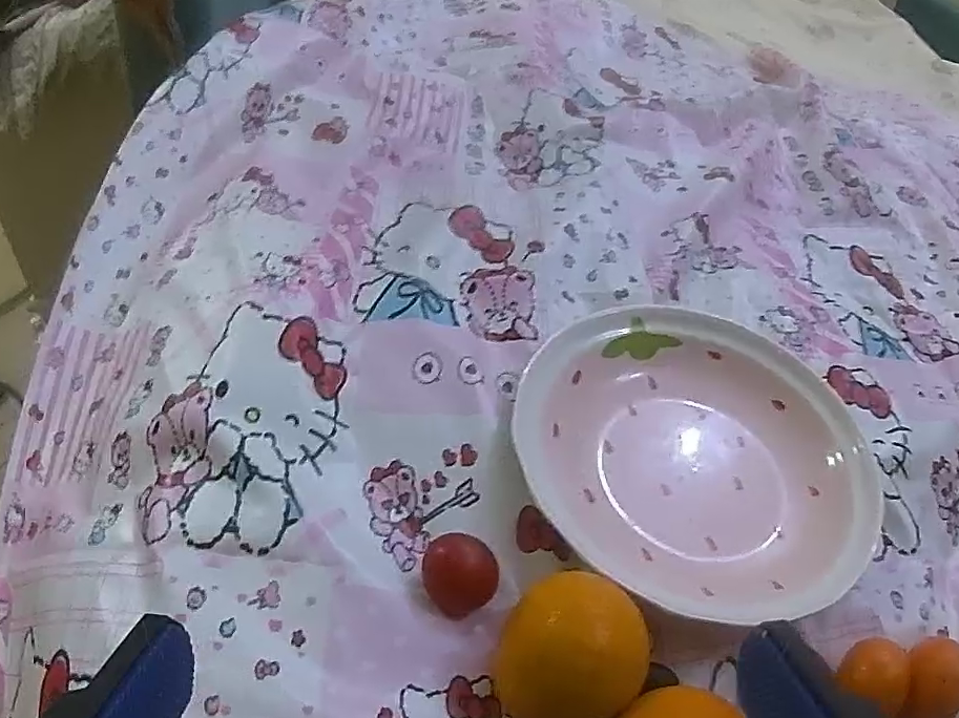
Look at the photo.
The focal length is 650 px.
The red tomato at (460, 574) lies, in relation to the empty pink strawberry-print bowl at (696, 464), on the left side of it in the image.
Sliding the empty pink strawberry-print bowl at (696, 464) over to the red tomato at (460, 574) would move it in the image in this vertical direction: down.
